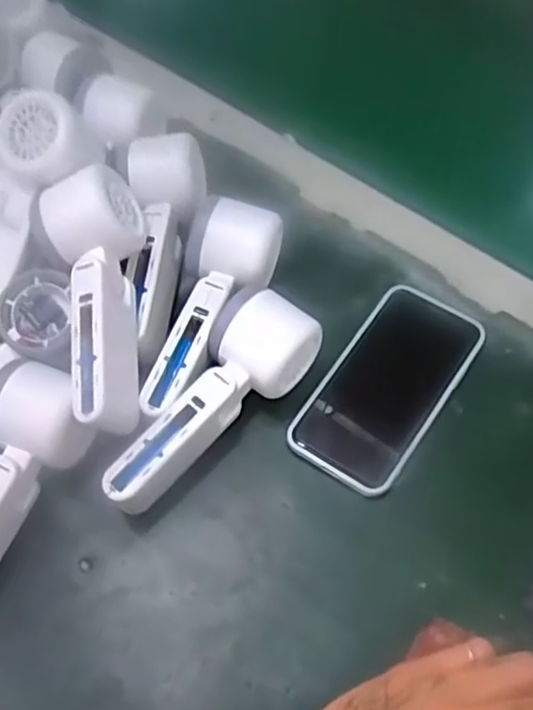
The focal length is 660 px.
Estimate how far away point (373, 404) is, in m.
0.432
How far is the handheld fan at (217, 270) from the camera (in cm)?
43.6
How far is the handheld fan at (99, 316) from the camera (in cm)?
40.4
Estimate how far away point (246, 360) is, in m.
0.383
